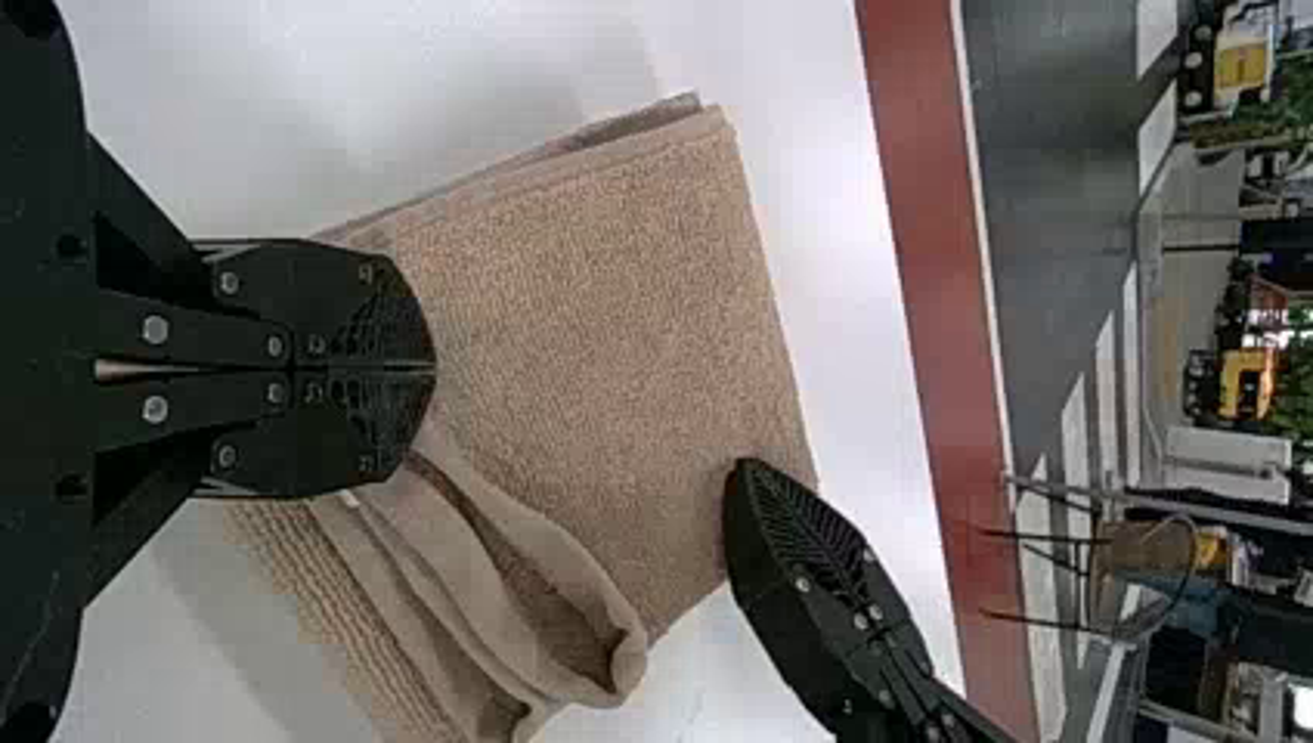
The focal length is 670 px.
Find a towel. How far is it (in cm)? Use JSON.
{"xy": [580, 537], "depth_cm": 22.5}
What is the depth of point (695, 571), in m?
0.26
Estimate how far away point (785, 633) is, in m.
0.23
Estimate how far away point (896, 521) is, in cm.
49.4
